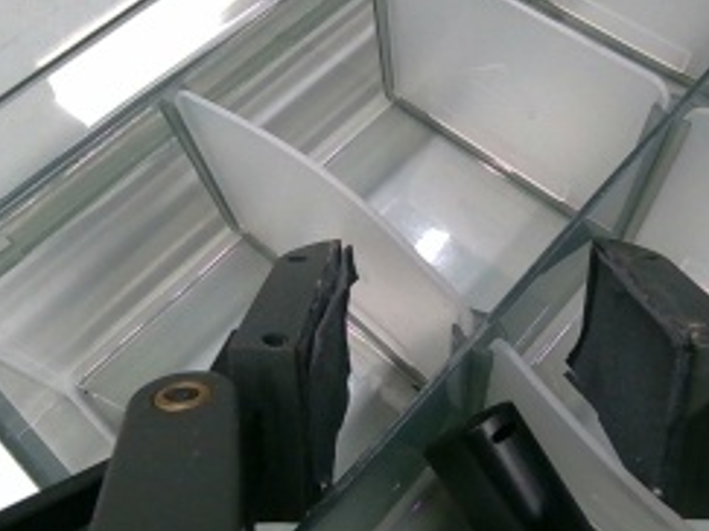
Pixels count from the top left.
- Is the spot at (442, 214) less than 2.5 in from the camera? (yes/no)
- no
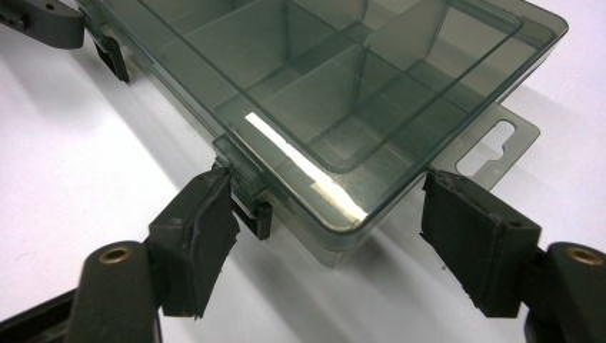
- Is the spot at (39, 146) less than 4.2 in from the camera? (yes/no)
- no
